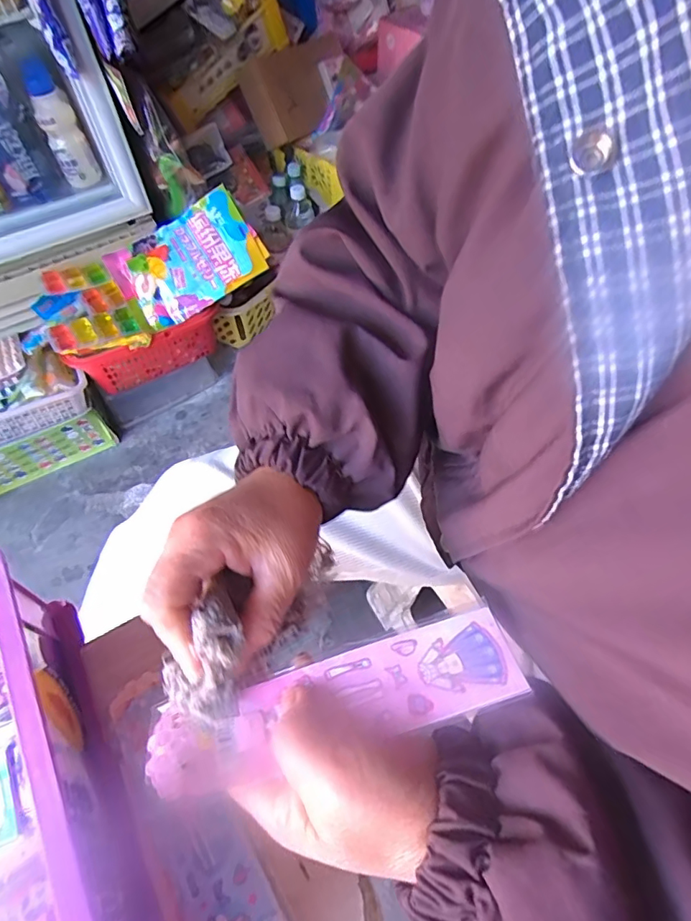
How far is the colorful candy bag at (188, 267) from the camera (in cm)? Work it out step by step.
Edges: (137, 302), (251, 227)
True size ~ 23.3 cm
Size in pixels = sqrt((251 - 137)**2 + (302 - 227)**2) = 136 px
Focal length ~ 500 px
Distance = focal length * true size / size in pixels = 500 * 23.3 / 136 = 85.7 cm
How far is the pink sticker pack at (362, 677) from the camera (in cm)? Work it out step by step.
Edges: (146, 762), (516, 648)
True size ~ 18.5 cm
Size in pixels = sqrt((516 - 146)**2 + (762 - 648)**2) = 387 px
Distance = focal length * true size / size in pixels = 500 * 18.5 / 387 = 23.9 cm
